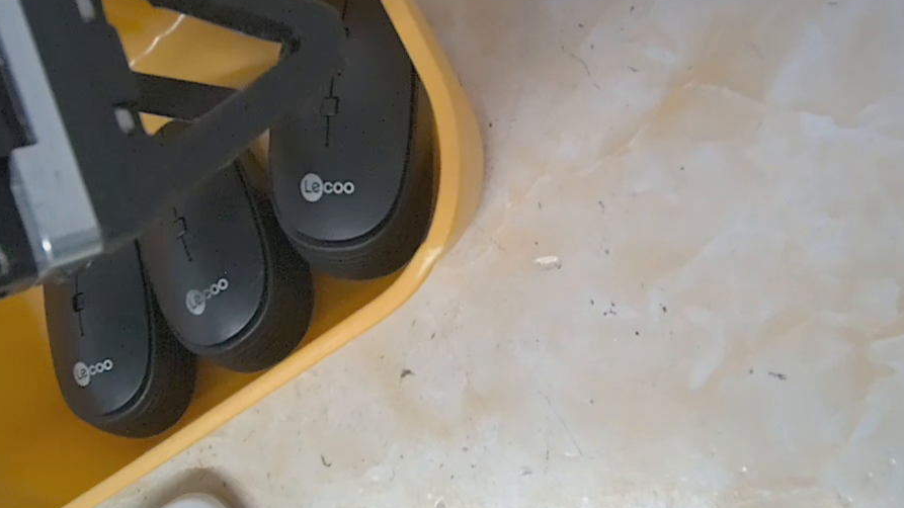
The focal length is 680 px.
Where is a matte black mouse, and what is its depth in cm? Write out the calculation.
Pixel: (122, 367)
Endpoints: (57, 381), (167, 325)
Size in the image = √((167 - 57)² + (381 - 325)²) = 123 px
Physical size ≈ 4.7 cm
Distance = focal length × physical size / size in the image = 680 × 4.7 / 123 = 26.0 cm
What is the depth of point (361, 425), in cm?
26.9
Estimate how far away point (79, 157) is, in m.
0.127
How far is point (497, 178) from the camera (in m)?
0.247
